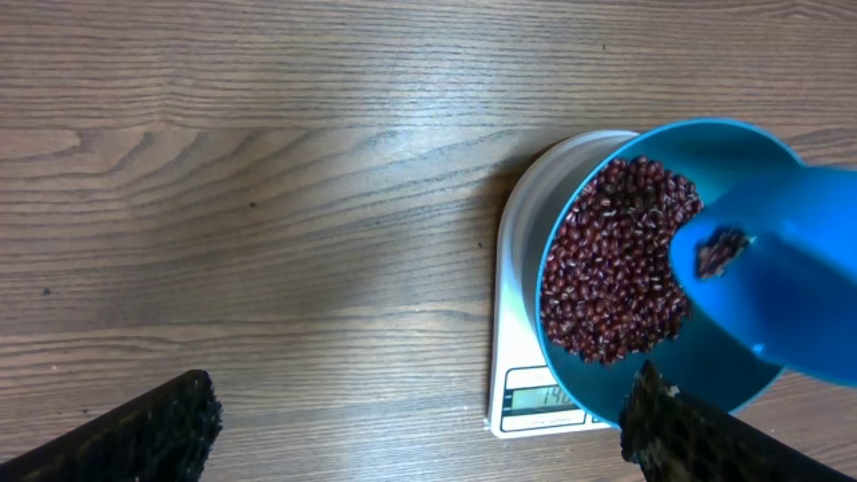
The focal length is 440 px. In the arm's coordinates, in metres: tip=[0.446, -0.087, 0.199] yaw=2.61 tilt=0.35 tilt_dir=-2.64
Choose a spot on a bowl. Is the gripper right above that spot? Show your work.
Bowl: at (718, 151)
Going straight down, the gripper lands at: (372, 245)
Gap right in the image ≈ 0.188 m
Gap up in the image ≈ 0.062 m
Image right, in the arm's axes = (cos(yaw), sin(yaw)) = (cos(2.61), sin(2.61)) = (-0.862, 0.507)
Image up, in the arm's axes = (-sin(yaw), cos(yaw)) = (-0.507, -0.862)
Move = gap right * image right + gap up * image up = 0.188 * (-0.862, 0.507) + 0.062 * (-0.507, -0.862) = (-0.193, 0.042) m
Goal = tip + move = (0.446, -0.087) + (-0.193, 0.042) = (0.253, -0.045) m
Length of the move = sqrt((-0.193)^2 + 0.042^2) = 0.198 m
Lined up (within 0.02 m)? 0.198 >= 0.02, so no
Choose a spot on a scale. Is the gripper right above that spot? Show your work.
Scale: at (530, 407)
Going straight down, the gripper lands at: (372, 245)
Gap right in the image ≈ 0.114 m
Gap up in the image ≈ -0.120 m
Image right, in the arm's axes = (cos(yaw), sin(yaw)) = (cos(2.61), sin(2.61)) = (-0.862, 0.507)
Image up, in the arm's axes = (-sin(yaw), cos(yaw)) = (-0.507, -0.862)
Move = gap right * image right + gap up * image up = 0.114 * (-0.862, 0.507) + (-0.120) * (-0.507, -0.862) = (-0.037, 0.161) m
Goal = tip + move = (0.446, -0.087) + (-0.037, 0.161) = (0.409, 0.074) m
Length of the move = sqrt((-0.037)^2 + 0.161^2) = 0.165 m
Lined up (within 0.02 m)? 0.165 >= 0.02, so no
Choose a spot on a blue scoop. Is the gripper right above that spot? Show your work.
Blue scoop: at (781, 299)
Going straight down, the gripper lands at: (372, 245)
Gap right in the image ≈ 0.164 m
Gap up in the image ≈ -0.002 m
Image right, in the arm's axes = (cos(yaw), sin(yaw)) = (cos(2.61), sin(2.61)) = (-0.862, 0.507)
Image up, in the arm's axes = (-sin(yaw), cos(yaw)) = (-0.507, -0.862)
Move = gap right * image right + gap up * image up = 0.164 * (-0.862, 0.507) + (-0.002) * (-0.507, -0.862) = (-0.140, 0.085) m
Goal = tip + move = (0.446, -0.087) + (-0.140, 0.085) = (0.306, -0.002) m
Length of the move = sqrt((-0.140)^2 + 0.085^2) = 0.164 m
Lined up (within 0.02 m)? 0.164 >= 0.02, so no
